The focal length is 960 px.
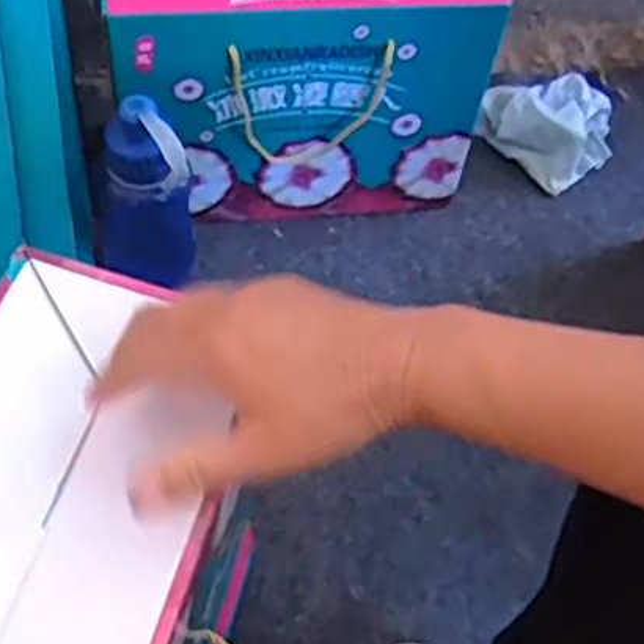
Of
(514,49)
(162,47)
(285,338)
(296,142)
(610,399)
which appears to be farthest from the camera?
(514,49)

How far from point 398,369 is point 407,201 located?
0.668 metres

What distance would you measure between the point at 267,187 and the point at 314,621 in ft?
1.394

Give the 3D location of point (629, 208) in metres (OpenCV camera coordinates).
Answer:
(0.335, -0.124, 1.045)

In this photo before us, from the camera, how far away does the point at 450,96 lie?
35.24 inches

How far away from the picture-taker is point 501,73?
1145 mm

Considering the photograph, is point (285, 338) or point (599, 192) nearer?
point (285, 338)

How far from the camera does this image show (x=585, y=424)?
342 mm

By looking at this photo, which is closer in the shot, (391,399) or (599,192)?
(391,399)

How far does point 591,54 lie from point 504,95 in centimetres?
15.2

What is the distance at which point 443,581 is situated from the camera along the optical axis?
785mm

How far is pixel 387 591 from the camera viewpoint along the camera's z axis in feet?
2.534

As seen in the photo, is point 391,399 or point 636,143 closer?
point 391,399

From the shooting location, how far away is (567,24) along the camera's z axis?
1.168 m

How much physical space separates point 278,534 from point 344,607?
78 millimetres

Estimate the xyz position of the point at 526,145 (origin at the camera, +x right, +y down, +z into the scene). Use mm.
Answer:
(227, -196, 1059)

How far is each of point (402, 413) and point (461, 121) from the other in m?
0.619

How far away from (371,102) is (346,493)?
0.355 m

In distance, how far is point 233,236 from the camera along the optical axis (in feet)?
3.216

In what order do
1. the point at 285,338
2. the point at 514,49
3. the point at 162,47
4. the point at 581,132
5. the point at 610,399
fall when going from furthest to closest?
the point at 514,49, the point at 581,132, the point at 162,47, the point at 285,338, the point at 610,399

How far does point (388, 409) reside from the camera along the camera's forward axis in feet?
1.208

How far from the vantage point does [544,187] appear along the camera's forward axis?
1.065m

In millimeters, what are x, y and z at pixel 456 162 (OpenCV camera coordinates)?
(137, -162, 972)
